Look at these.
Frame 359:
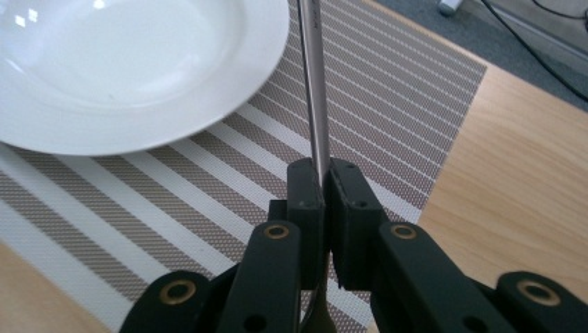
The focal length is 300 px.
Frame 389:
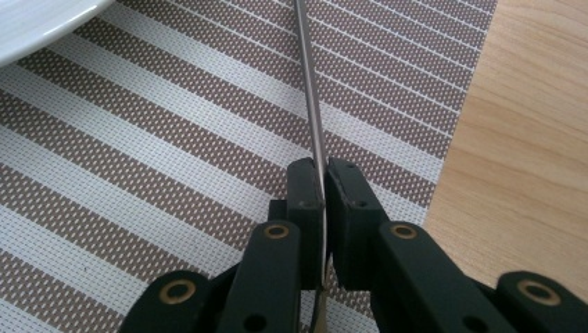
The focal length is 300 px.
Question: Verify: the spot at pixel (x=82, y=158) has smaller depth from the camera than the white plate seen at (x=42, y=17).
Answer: no

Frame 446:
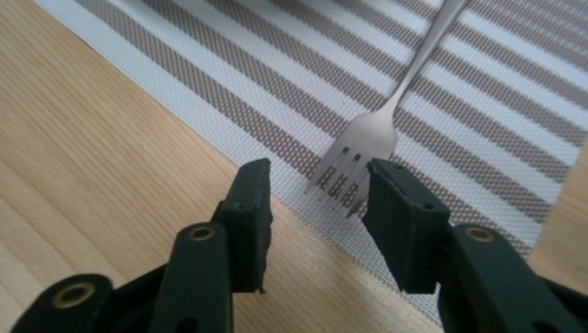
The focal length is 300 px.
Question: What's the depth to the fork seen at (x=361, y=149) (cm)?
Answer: The distance from the camera to the fork seen at (x=361, y=149) is 13.5 centimeters.

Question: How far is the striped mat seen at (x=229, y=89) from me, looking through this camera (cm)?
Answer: Relative to the camera, the striped mat seen at (x=229, y=89) sits at a depth of 14.5 centimeters.

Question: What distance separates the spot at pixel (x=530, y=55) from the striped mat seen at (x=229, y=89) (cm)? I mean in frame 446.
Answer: The vector from the spot at pixel (x=530, y=55) to the striped mat seen at (x=229, y=89) has a length of 15.7 centimeters.

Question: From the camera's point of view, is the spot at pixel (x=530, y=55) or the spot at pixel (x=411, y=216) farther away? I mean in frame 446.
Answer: For the spot at pixel (x=411, y=216) versus the spot at pixel (x=530, y=55), the deeper object is the spot at pixel (x=530, y=55).

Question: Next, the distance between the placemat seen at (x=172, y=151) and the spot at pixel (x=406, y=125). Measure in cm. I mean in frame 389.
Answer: In the real scene, the placemat seen at (x=172, y=151) and the spot at pixel (x=406, y=125) are separated by 9.5 centimeters, point to point.

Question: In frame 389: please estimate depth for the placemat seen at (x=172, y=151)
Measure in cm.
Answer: The distance between the lens and the placemat seen at (x=172, y=151) is 11.4 centimeters.

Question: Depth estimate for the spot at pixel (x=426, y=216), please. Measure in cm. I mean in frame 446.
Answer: The camera depth at the spot at pixel (x=426, y=216) is 6.9 centimeters.

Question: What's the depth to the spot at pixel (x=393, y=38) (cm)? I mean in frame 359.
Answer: The camera is separated from the spot at pixel (x=393, y=38) by 25.2 centimeters.

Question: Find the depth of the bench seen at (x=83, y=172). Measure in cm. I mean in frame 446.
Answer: Looking through the camera, the bench seen at (x=83, y=172) is about 12.9 centimeters away.

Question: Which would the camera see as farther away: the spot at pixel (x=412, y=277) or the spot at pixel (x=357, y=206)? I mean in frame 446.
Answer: Comparing the spot at pixel (x=412, y=277) with the spot at pixel (x=357, y=206), the object at greater depth is the spot at pixel (x=357, y=206).

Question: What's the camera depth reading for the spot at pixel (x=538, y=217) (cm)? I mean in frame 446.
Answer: The spot at pixel (x=538, y=217) sits 12.7 centimeters from the camera.

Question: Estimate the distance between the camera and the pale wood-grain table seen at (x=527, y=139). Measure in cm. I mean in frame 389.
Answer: The distance from the camera to the pale wood-grain table seen at (x=527, y=139) comes out to 13.1 centimeters.

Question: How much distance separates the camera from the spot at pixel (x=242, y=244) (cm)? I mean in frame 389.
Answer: The camera is separated from the spot at pixel (x=242, y=244) by 10.6 centimeters.

